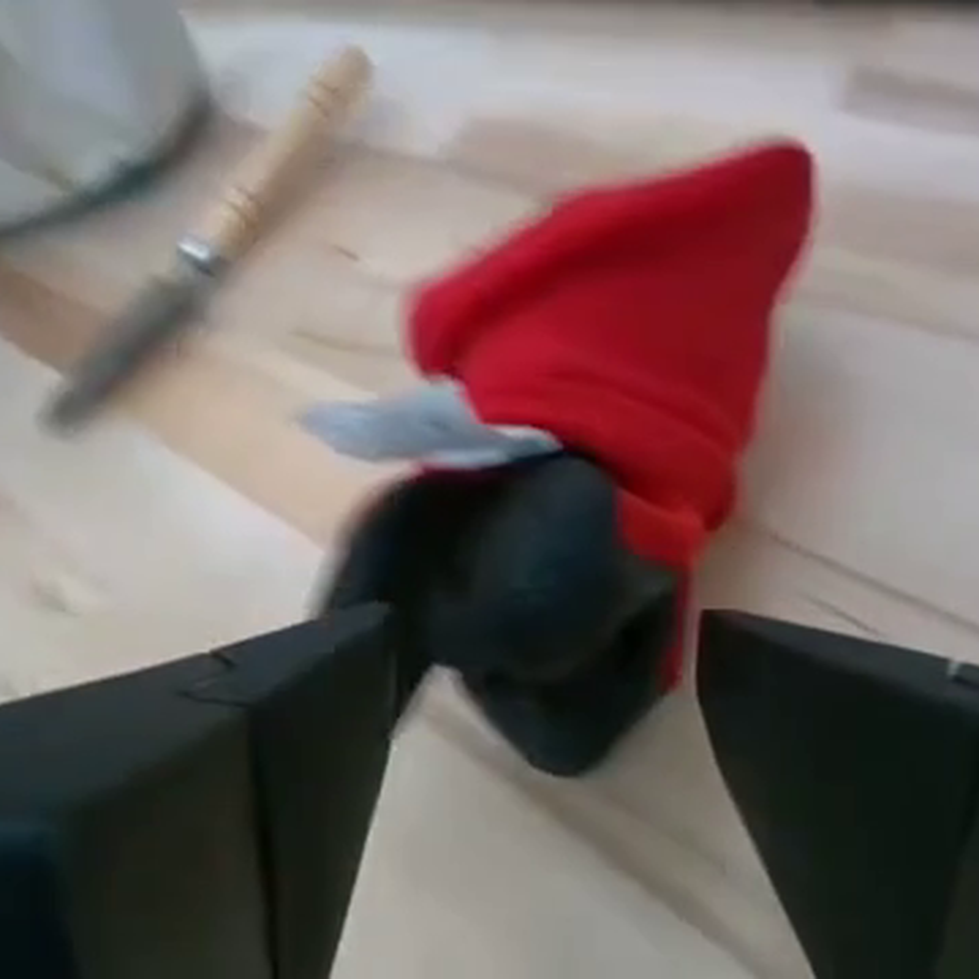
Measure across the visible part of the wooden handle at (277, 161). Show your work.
Real size ≈ 9.0 cm
Edge pixels: (213, 246), (361, 52)
Apparent size = √((361 - 213)² + (246 - 52)²) = 244 px
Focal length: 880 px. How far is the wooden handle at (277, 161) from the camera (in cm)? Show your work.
Depth = focal length × real size / apparent size = 880 × 9.0 / 244 = 32.5 cm
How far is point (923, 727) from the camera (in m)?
0.07
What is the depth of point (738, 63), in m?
0.27
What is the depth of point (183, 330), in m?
0.30
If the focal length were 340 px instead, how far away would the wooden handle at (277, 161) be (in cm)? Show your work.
Depth = focal length × real size / apparent size = 340 × 9.0 / 244 = 12.5 cm
